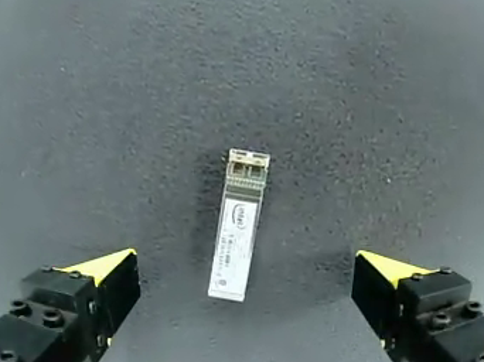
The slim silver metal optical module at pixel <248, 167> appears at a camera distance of 10.2 centimeters.
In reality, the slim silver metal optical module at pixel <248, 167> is 1.2 centimeters wide.
